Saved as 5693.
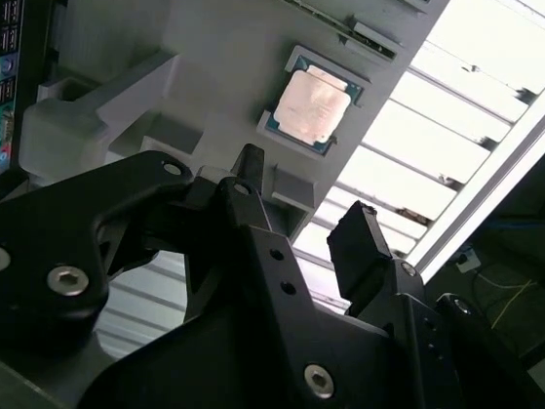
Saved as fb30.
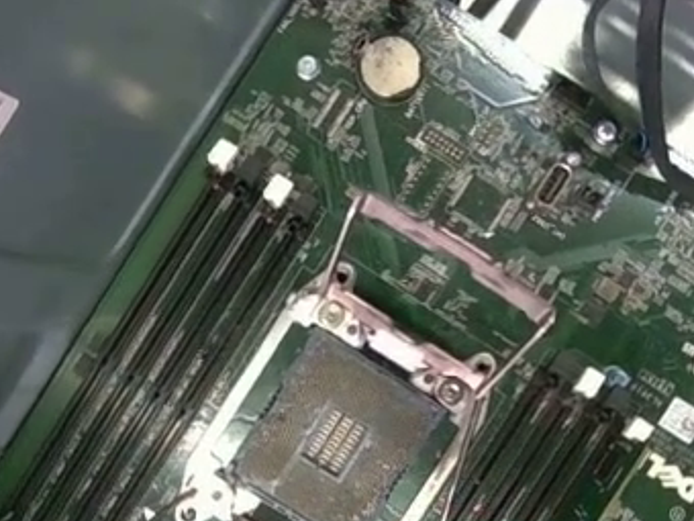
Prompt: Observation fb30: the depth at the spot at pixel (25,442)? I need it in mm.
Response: 278 millimeters

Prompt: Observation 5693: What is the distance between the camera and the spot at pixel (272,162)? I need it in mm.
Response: 300 millimeters

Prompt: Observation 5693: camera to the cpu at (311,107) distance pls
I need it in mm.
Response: 262 millimeters

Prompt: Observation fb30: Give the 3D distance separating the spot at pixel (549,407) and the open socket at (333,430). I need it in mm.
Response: 72 millimeters

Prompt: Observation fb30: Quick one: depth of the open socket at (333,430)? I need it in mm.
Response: 267 millimeters

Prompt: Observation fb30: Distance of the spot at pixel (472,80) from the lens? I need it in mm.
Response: 273 millimeters

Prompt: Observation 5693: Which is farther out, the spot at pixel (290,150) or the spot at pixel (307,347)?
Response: the spot at pixel (290,150)

